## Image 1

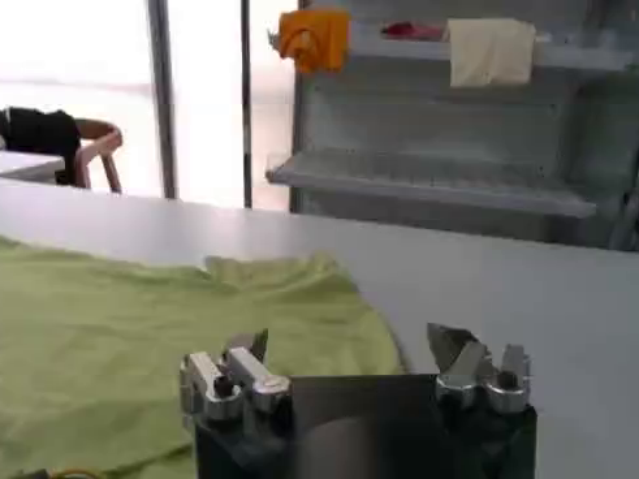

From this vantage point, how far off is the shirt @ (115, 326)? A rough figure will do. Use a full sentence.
In this image, the depth of the shirt @ (115, 326) is roughly 39 centimeters.
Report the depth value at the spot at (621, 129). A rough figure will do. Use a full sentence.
The spot at (621, 129) has a depth from the camera of 127 centimeters.
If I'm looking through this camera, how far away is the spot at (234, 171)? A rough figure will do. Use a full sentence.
In this image, the depth of the spot at (234, 171) is roughly 196 centimeters.
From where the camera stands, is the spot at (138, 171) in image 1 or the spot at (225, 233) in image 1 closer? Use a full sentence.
For the spot at (138, 171) in image 1 versus the spot at (225, 233) in image 1, closer to the camera is the spot at (225, 233) in image 1.
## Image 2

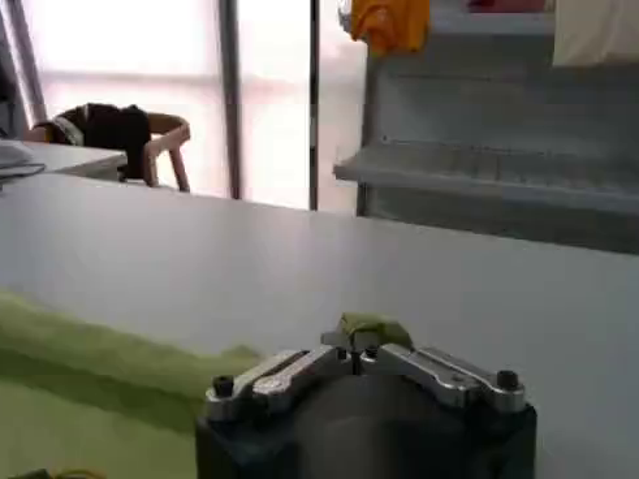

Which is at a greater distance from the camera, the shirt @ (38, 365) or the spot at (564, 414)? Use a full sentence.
Comparing how far the shirt @ (38, 365) and the spot at (564, 414) are from the camera, the farther is the shirt @ (38, 365).
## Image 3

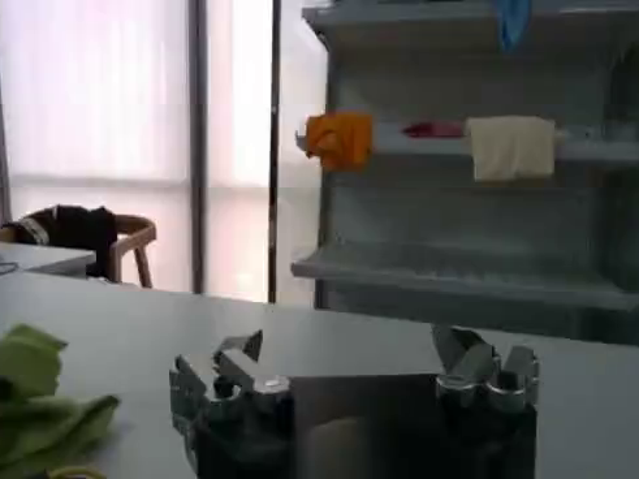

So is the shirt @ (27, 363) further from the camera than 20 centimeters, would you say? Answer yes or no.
Yes
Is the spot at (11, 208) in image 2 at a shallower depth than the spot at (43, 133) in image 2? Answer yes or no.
Yes
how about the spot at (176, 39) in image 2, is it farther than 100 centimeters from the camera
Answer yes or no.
Yes
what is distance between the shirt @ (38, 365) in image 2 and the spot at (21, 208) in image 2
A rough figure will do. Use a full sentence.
distance from the shirt @ (38, 365) in image 2 to the spot at (21, 208) in image 2 is roughly 41 centimeters
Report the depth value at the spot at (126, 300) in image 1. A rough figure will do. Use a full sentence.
From where the picture was taken, the spot at (126, 300) in image 1 is about 43 centimeters away.
